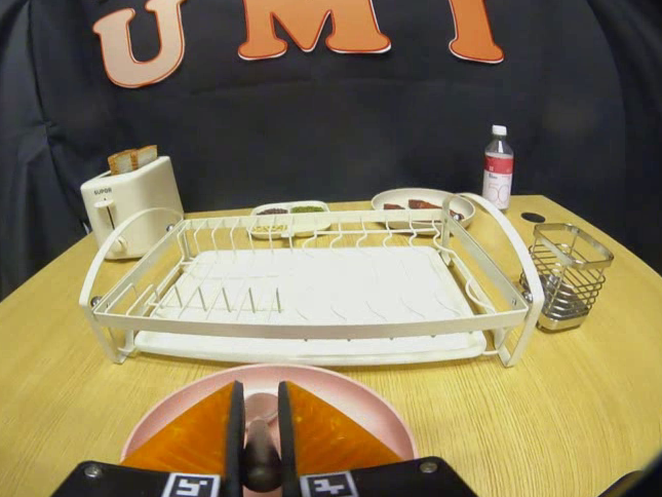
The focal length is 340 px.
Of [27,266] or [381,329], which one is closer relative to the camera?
[381,329]

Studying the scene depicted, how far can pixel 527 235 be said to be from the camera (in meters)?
0.531

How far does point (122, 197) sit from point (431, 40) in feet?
2.475

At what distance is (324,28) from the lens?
0.594m

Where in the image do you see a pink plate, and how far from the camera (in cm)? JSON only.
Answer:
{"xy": [356, 399], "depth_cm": 22.6}

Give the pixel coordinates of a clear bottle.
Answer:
(498, 166)

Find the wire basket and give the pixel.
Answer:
(567, 276)

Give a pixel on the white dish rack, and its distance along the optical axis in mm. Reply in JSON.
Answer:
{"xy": [310, 330], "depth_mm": 245}

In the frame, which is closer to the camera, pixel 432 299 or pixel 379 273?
pixel 432 299

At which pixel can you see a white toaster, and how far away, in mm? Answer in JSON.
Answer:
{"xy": [130, 199], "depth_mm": 443}

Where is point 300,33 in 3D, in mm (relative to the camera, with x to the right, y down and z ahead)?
(-36, -544, 598)

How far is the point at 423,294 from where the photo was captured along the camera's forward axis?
0.379 metres

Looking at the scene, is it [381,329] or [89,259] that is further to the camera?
[89,259]

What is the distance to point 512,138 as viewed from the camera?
0.731m

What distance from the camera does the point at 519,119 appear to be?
706 mm

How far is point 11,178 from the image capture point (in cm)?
55.9

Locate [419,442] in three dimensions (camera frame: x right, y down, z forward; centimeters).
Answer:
(7.5, 16.1, 20.5)

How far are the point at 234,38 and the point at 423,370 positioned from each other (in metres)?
0.788

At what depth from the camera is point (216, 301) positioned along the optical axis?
0.373m

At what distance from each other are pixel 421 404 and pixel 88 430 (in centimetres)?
27.7

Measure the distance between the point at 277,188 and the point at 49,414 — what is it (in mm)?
702

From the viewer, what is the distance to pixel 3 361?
0.230 m
